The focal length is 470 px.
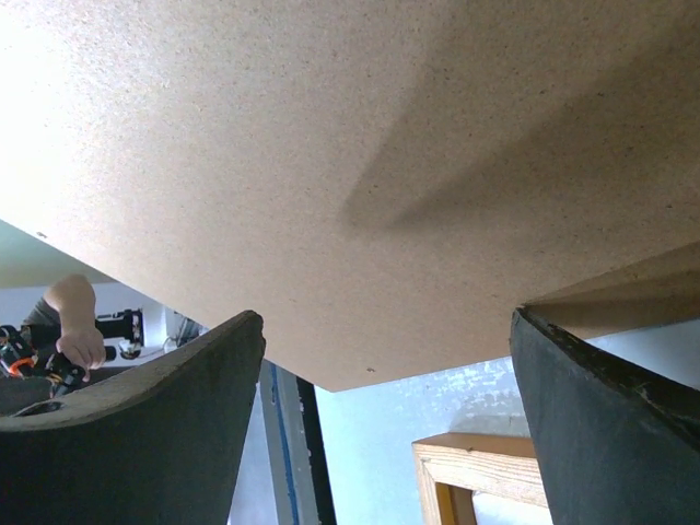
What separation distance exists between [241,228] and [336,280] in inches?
1.54

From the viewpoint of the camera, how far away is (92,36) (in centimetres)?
12.0

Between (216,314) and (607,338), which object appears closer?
(607,338)

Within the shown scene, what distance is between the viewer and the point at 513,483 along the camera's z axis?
0.15 m

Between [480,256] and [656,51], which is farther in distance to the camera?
[480,256]

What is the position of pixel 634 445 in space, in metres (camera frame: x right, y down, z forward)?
(0.046, 0.029, 0.071)

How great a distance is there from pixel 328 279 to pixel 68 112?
0.10 m

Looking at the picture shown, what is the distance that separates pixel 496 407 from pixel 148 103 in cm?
15.8

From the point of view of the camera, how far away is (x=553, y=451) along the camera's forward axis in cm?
10.7

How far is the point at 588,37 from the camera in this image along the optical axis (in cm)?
7.5

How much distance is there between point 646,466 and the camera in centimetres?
6.8

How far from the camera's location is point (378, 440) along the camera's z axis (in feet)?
0.90

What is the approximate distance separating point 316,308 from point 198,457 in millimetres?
109

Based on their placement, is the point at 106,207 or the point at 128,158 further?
the point at 106,207

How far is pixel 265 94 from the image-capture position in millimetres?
115

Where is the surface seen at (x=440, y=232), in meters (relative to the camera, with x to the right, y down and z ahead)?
(0.025, -0.008, 0.128)

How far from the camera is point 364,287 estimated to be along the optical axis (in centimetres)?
17.3

